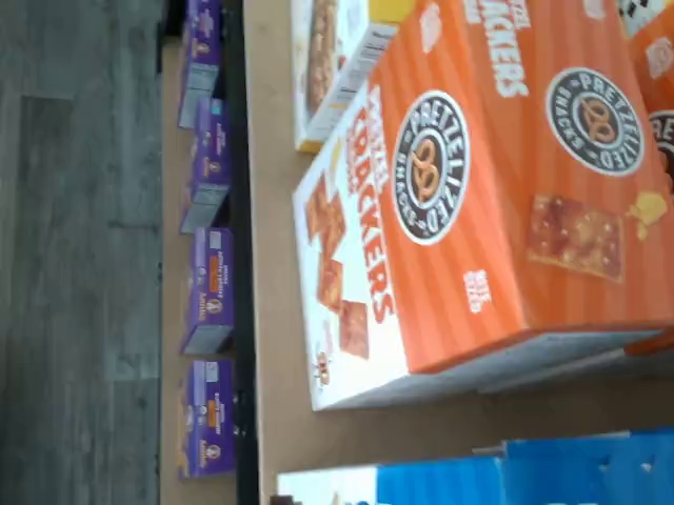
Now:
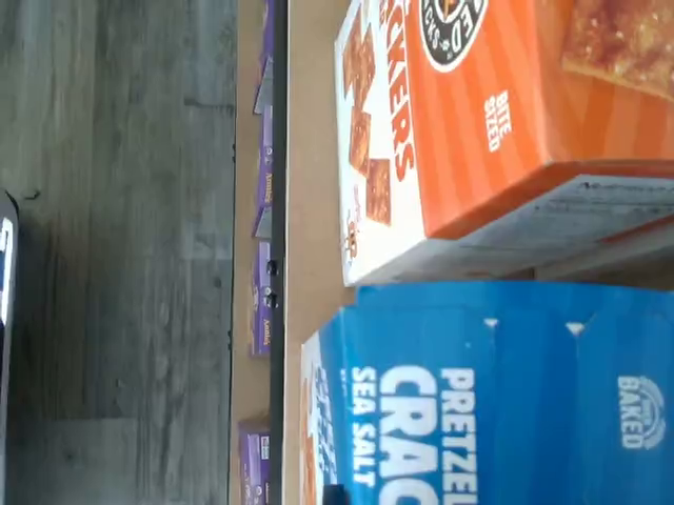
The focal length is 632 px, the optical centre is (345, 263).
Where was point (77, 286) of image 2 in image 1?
out of view
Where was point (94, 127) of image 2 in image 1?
[13, 252]
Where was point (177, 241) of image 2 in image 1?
[100, 363]
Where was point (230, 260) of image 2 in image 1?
[156, 378]
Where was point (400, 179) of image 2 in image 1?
[379, 321]
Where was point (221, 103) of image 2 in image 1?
[145, 223]
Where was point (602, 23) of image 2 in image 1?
[552, 224]
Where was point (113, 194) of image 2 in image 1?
[32, 318]
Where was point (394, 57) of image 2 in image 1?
[367, 222]
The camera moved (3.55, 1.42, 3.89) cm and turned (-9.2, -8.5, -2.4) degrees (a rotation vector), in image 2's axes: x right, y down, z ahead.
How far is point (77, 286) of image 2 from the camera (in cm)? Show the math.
Match in image 1: out of view, so can't triangulate
Depth by eye ≈ 99.0 cm
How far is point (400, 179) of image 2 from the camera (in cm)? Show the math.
Match in image 1: (379, 321)
Lens distortion: small
Corrected for the turn = (379, 321) rotated by (9.2, 8.5, 2.4) degrees = (474, 223)
Shift in x = 474 - 400 = 74 px
Pixels from centre = 474 - 345 = 129 px
Depth = (focal length · move right - pixels from centre · move ahead) / shift = (632 · 3.55 - 129 · 3.89) / 74 = (2243.6 - 501.81) / 74 = 1741.79 / 74 = 23.5 cm
